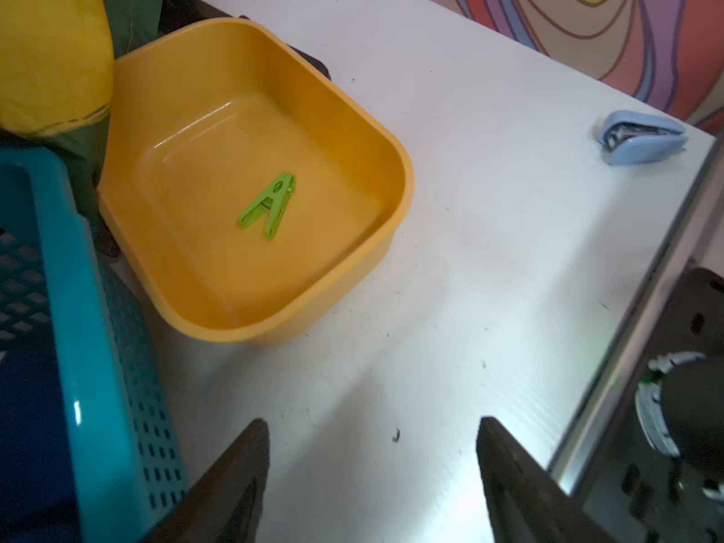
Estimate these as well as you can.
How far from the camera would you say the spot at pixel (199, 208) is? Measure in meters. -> Close to 0.255 m.
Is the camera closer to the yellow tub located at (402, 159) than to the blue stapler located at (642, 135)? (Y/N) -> Y
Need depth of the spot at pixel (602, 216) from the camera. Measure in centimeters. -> Approximately 24.1 cm.
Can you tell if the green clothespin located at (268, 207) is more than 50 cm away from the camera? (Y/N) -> N
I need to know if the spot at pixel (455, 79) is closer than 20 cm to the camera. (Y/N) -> N
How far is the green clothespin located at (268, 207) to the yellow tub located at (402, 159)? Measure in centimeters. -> approx 11.8 cm
